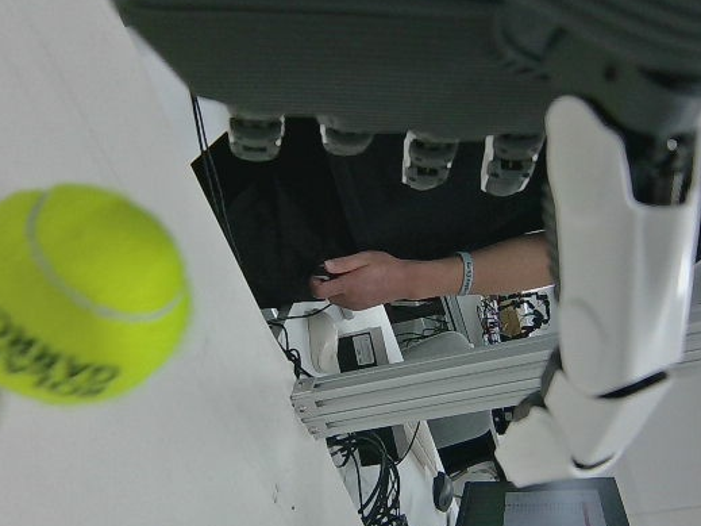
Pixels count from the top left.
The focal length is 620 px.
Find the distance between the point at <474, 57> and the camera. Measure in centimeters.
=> 8.6
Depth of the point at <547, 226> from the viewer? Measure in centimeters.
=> 11.8
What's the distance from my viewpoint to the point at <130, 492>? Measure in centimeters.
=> 41.2
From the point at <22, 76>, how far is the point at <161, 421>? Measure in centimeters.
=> 25.2
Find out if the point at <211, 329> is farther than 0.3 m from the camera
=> Yes.
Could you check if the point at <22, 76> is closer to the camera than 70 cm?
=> Yes.
